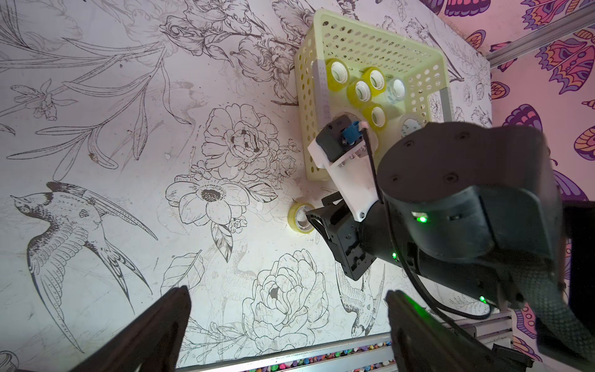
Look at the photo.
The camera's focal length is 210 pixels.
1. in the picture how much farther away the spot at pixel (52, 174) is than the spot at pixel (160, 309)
12.1 centimetres.
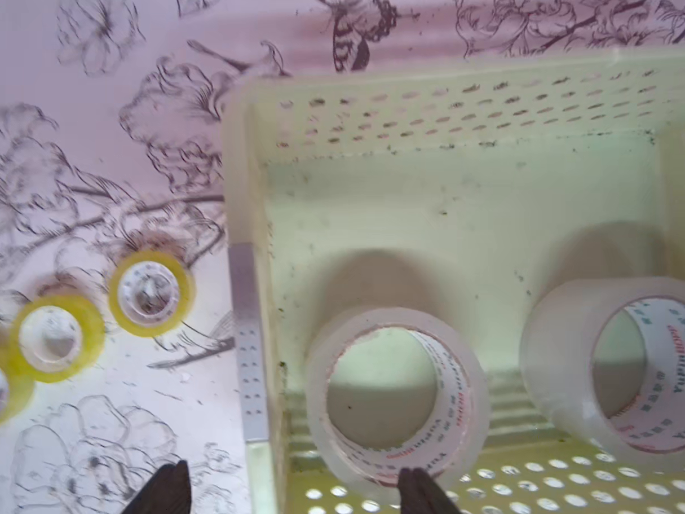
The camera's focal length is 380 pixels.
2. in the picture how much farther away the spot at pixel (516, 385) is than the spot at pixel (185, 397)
3.4 centimetres.
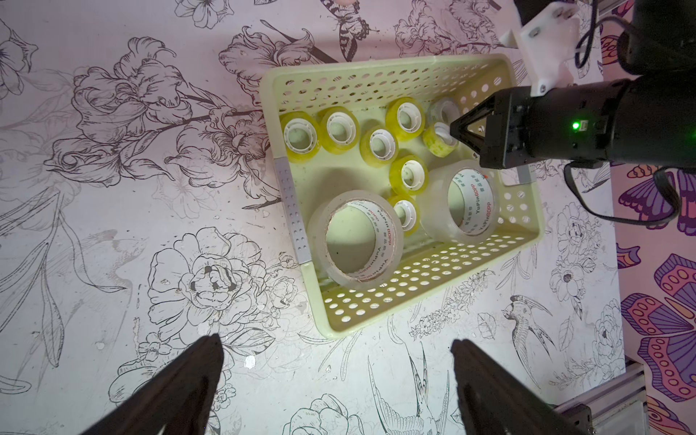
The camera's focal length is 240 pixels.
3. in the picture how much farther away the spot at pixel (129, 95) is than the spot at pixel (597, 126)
5.6 centimetres.
